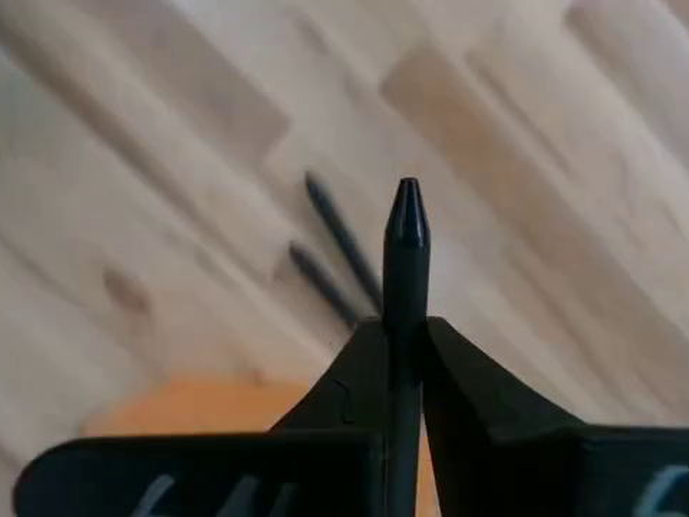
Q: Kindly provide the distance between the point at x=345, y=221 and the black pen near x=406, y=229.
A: Straight line: 0.186 meters.
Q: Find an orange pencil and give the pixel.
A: I'd need a view that shows the orange pencil, and this one doesn't.
